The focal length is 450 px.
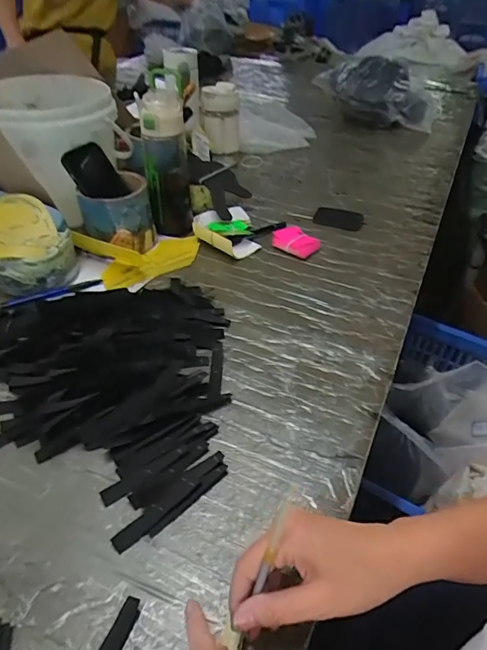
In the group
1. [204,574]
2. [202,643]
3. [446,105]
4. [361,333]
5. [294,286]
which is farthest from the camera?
[446,105]

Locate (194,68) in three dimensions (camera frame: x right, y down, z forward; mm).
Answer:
(-90, -477, 829)

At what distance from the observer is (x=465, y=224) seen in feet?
4.485

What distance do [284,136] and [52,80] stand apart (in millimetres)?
558

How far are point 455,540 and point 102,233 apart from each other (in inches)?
23.37

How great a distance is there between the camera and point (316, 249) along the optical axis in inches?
28.62

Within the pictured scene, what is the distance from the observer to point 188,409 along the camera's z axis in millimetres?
472

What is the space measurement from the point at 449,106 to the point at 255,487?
1.407m

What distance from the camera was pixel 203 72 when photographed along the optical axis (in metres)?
1.565

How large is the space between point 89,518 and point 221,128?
780 millimetres

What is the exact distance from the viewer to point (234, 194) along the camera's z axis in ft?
2.615

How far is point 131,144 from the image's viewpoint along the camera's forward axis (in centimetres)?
76.9

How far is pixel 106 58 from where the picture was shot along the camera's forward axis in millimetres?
1484

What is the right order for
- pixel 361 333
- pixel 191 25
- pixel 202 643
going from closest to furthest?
pixel 202 643, pixel 361 333, pixel 191 25

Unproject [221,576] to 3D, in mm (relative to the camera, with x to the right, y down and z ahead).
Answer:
(-18, 204, 361)

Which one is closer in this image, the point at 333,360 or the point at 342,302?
the point at 333,360

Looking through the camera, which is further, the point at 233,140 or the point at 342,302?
the point at 233,140

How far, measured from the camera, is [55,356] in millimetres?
506

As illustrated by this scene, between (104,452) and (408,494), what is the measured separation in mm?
462

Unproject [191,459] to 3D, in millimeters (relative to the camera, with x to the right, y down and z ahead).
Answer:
(-52, 133, 440)

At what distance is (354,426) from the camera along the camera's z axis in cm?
47.3

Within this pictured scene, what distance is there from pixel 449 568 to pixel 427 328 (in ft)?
2.061

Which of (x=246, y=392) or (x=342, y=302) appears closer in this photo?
(x=246, y=392)
